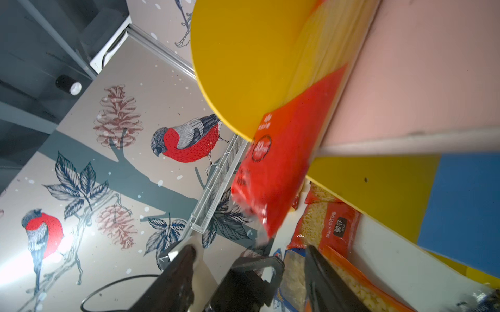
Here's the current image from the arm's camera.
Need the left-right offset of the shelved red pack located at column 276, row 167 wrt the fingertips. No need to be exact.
2 centimeters to the right.
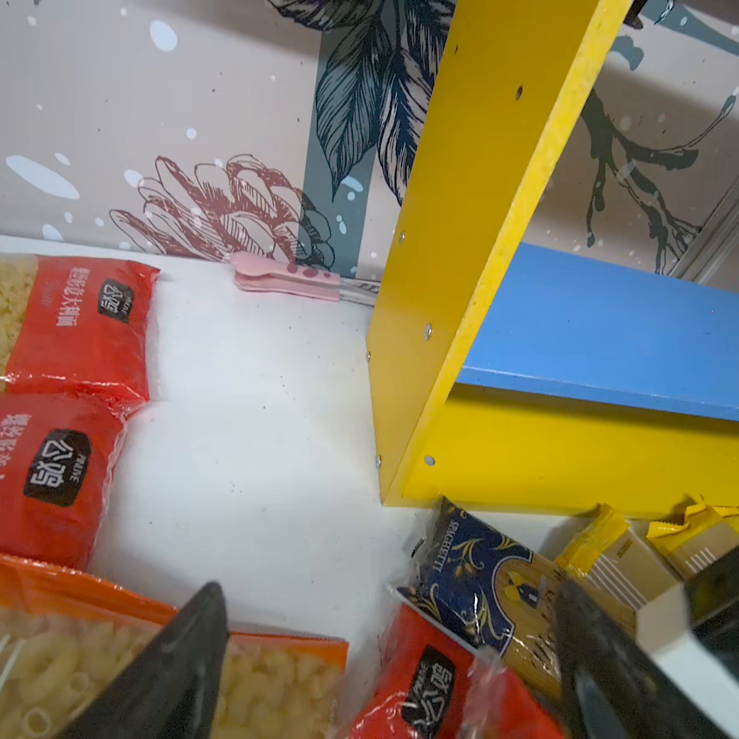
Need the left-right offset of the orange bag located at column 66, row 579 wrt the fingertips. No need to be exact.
15 centimeters to the left.
